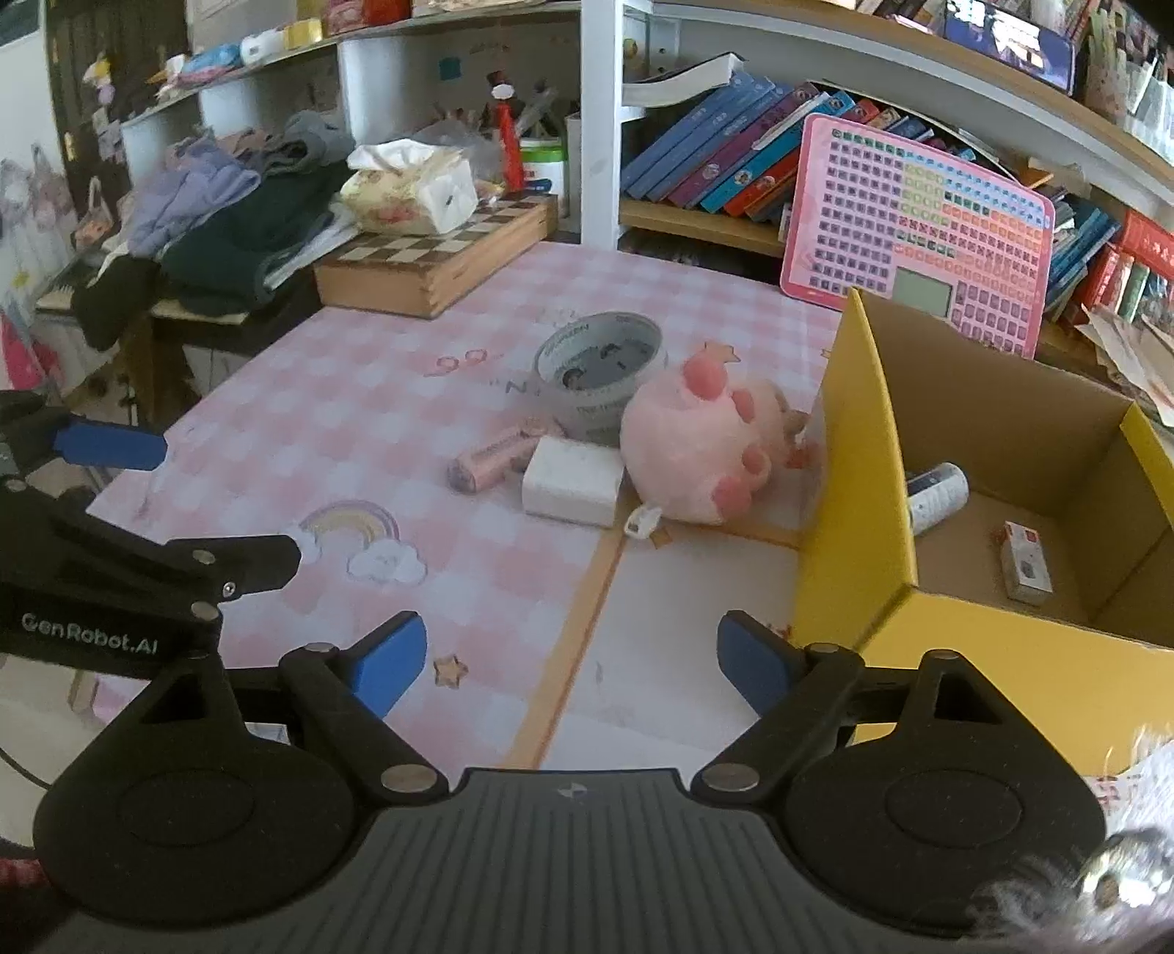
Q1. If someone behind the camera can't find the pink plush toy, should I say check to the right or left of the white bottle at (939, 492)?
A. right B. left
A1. B

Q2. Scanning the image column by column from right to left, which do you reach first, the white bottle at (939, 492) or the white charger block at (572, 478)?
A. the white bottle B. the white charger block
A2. A

